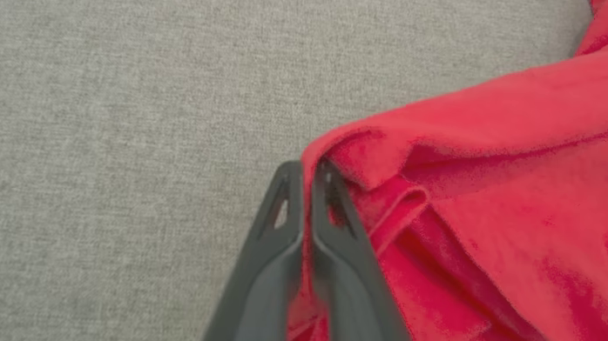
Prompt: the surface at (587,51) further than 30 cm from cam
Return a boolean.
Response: false

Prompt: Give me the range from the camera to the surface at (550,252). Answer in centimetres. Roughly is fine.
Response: about 14 cm

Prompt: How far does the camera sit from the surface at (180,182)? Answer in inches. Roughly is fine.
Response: about 6 in

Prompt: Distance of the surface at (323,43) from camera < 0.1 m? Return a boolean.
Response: false

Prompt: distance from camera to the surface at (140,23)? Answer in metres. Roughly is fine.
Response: about 0.19 m

